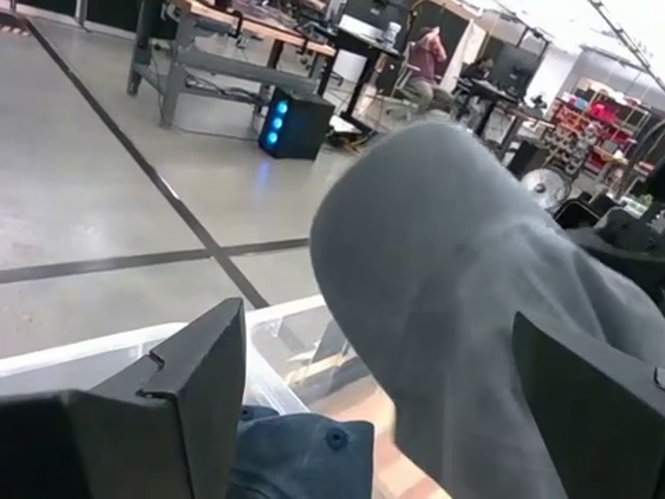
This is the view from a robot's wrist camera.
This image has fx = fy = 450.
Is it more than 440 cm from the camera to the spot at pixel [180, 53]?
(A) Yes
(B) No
B
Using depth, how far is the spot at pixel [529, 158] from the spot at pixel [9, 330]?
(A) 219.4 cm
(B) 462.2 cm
B
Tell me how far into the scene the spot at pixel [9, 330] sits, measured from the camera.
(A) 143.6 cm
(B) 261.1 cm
A
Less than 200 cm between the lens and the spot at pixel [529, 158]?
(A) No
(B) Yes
A
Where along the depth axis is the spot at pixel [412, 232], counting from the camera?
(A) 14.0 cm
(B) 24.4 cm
B
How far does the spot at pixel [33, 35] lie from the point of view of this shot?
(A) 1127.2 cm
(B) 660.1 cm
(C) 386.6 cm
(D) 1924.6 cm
C
